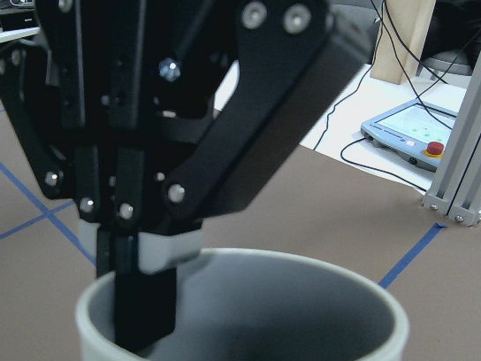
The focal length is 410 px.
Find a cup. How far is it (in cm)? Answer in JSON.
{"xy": [284, 338], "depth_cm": 14.5}
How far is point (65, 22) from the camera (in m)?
0.124
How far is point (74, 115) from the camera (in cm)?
12.9
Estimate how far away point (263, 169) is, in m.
0.115
